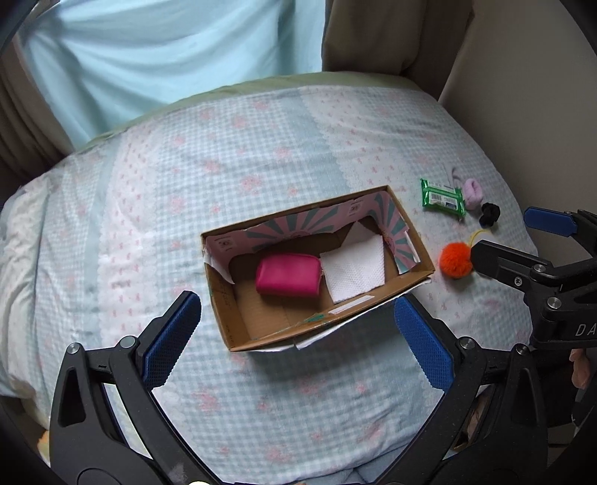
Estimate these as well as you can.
Checking: how far is the point at 401,377 from my camera right now? No need to be exact.
311 millimetres
In this picture, how far from the camera is the point at 393,242? No need to be exact.
387 millimetres
Distance of the point at 129,240 from the lens? No need to be exact.
403 millimetres
is the point at 231,317 closer than 700 millimetres to the camera
(Y/N)
Y
Which is farther away in this picture, the point at 155,231 or the point at 394,153?
the point at 394,153
